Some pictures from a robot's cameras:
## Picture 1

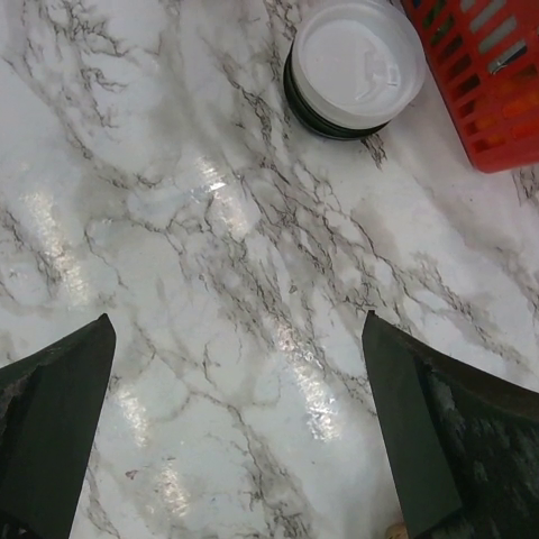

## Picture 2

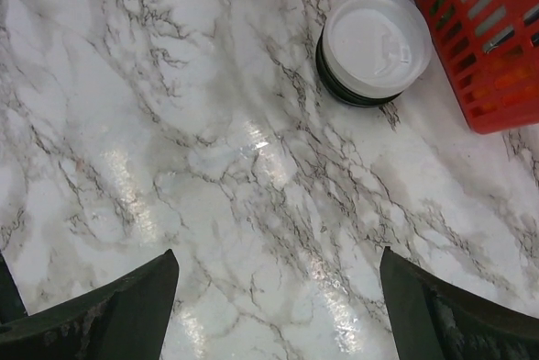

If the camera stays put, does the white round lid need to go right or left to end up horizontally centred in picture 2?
left

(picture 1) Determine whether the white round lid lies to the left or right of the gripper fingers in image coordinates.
right

